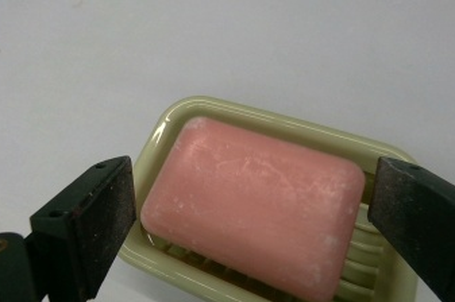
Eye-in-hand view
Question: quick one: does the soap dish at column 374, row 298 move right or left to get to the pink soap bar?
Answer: Left

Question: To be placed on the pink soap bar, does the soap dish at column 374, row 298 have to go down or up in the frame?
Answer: Up

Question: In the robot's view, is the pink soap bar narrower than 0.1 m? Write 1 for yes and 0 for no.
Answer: 1

